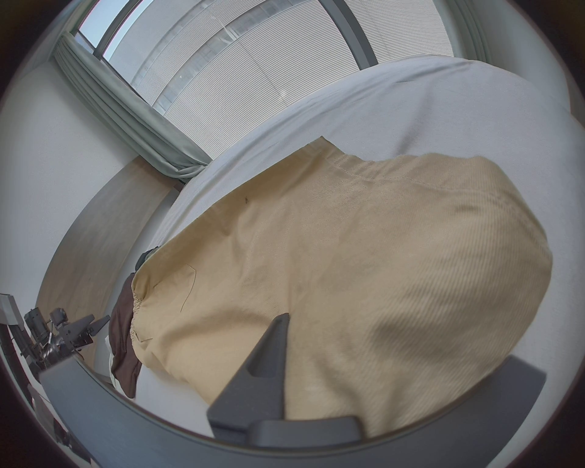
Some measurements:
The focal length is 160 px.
Operator: What distance separates the surface at column 278, row 254 from the camera? Roughly is fine.
Robot: 127 mm
Operator: Tell me the distance from the viewpoint to the surface at column 337, row 133. Roughly is fine.
Robot: 226 mm
Operator: 500 mm: is the surface at column 232, row 138 farther than that from the camera?
Robot: yes
Operator: Estimate the real-world distance between the surface at column 282, row 192 and the surface at column 278, row 254. Roughly is fine.
Robot: 79 mm
Operator: Between the surface at column 337, row 133 and the surface at column 284, row 176, what's the distance? Roughly is fine.
Robot: 138 mm
Operator: Calculate the distance from the surface at column 352, row 94 to the surface at column 268, row 248. Roughly is fine.
Robot: 471 mm
